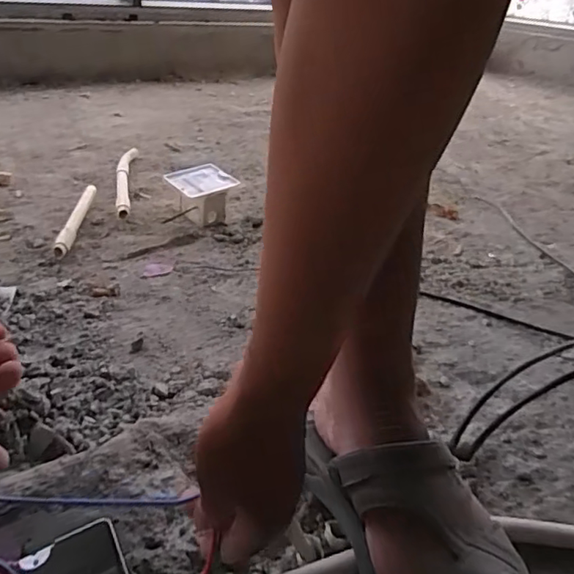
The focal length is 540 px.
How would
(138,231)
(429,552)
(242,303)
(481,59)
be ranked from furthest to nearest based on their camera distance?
(138,231) → (242,303) → (429,552) → (481,59)

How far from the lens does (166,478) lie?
0.472 m

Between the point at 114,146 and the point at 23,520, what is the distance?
996mm

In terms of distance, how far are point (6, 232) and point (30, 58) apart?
1247 mm

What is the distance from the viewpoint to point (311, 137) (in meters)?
0.240

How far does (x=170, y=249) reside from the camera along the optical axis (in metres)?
0.850

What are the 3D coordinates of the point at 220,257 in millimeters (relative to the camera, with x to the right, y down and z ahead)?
(-110, -50, 853)

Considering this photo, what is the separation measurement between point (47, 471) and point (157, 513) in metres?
0.099

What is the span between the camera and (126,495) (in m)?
0.450

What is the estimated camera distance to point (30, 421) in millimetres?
501

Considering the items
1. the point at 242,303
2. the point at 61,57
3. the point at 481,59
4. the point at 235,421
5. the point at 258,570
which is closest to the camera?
the point at 481,59

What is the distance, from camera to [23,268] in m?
0.743

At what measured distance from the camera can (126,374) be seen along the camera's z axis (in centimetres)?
59.5

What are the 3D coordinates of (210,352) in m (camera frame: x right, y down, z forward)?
(-0.094, 0.073, 0.648)

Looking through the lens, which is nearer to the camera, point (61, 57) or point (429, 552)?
point (429, 552)

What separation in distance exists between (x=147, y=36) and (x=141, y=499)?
73.55 inches

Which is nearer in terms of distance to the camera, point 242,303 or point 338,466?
point 338,466

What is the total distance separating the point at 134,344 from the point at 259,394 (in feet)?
1.224

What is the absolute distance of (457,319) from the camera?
0.737 meters

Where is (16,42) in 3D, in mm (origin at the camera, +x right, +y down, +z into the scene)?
(-937, -841, 1689)

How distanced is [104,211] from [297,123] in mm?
754

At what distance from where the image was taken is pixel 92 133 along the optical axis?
134.2 cm

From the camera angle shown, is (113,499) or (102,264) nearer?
(113,499)
